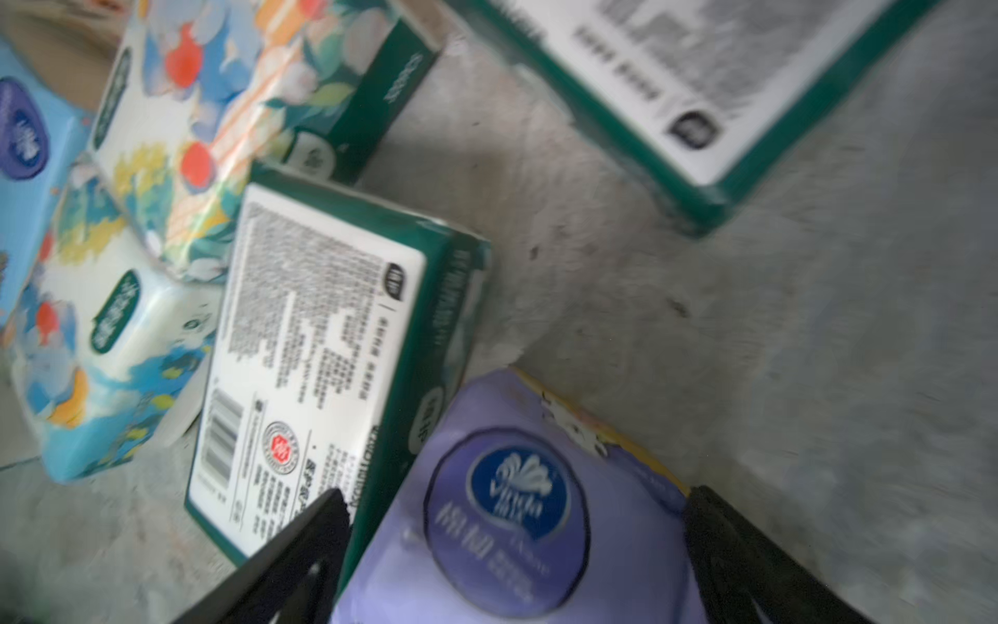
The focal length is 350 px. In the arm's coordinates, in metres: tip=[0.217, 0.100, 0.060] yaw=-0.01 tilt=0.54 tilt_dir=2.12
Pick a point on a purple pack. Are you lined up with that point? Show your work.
Purple pack: at (513, 514)
Going straight down, the gripper lands at: (510, 508)
Offset right in the picture ≈ 0.001 m
Offset up in the picture ≈ 0.000 m
Picture right, in the arm's axes = (cos(yaw), sin(yaw)) = (cos(-0.01), sin(-0.01)) = (1.000, -0.010)
Picture up, in the arm's axes = (-sin(yaw), cos(yaw)) = (0.010, 1.000)
Move = offset right × picture right + offset up × picture up = 0.001 × (1.000, -0.010) + 0.000 × (0.010, 1.000) = (0.001, 0.000) m
New position = tip + move = (0.217, 0.100) + (0.001, 0.000) = (0.218, 0.100) m
Length of the move = √(0.001² + 0.000²) = 0.001 m
Lined up (within 0.02 m)? 0.001 < 0.02, so yes
